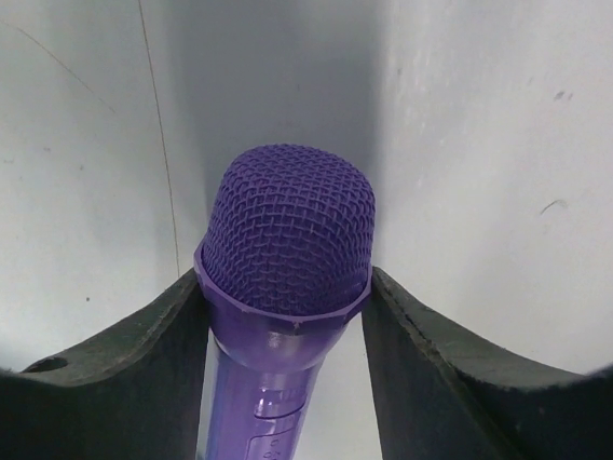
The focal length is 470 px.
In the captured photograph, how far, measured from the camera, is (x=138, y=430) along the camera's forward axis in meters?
0.074

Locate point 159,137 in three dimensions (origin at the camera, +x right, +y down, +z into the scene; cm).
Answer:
(-4.7, -2.9, 14.5)

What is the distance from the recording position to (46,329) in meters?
0.181

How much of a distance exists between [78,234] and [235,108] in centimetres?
7.4

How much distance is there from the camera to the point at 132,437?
2.81 inches

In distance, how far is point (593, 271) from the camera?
166 millimetres

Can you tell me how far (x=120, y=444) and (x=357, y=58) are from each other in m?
0.113

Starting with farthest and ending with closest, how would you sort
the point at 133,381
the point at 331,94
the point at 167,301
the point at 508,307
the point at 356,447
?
the point at 356,447 → the point at 508,307 → the point at 331,94 → the point at 167,301 → the point at 133,381

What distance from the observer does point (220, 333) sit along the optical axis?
12.5 cm

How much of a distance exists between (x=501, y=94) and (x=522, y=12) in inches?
0.88

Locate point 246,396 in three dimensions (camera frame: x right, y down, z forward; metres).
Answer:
(-0.018, 0.049, 0.137)

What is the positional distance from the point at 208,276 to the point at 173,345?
1.05 inches

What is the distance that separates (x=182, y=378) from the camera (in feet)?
0.342

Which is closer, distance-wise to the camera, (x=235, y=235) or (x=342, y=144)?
(x=235, y=235)

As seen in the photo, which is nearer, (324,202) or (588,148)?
(324,202)

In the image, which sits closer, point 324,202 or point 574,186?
point 324,202

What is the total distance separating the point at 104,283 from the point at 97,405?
0.123 meters

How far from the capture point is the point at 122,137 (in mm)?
145

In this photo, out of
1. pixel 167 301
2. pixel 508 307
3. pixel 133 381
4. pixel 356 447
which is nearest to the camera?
pixel 133 381

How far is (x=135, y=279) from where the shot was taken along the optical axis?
169mm

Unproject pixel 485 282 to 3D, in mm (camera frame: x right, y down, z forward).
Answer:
(64, 19, 168)

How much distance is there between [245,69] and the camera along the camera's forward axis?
0.135 m

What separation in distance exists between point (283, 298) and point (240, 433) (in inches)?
2.36
